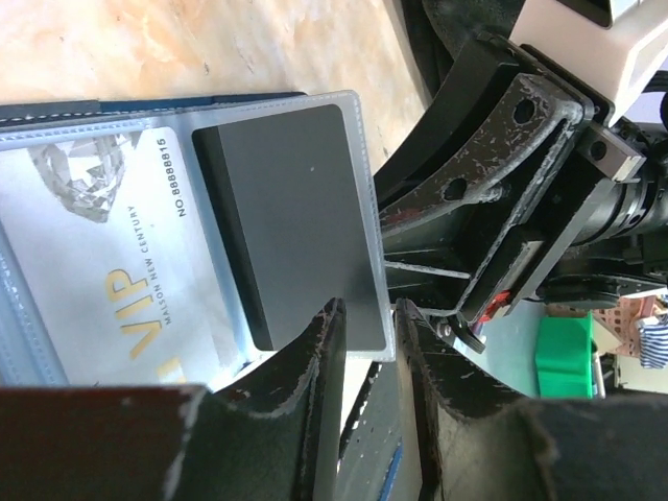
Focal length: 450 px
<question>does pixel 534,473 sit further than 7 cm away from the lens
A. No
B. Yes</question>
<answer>A</answer>
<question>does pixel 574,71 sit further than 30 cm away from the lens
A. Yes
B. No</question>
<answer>B</answer>
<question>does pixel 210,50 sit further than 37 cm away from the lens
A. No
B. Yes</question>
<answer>A</answer>
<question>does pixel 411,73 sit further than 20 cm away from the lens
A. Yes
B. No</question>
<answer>A</answer>
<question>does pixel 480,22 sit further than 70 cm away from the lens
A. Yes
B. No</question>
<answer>B</answer>
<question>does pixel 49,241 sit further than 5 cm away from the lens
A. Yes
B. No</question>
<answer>A</answer>
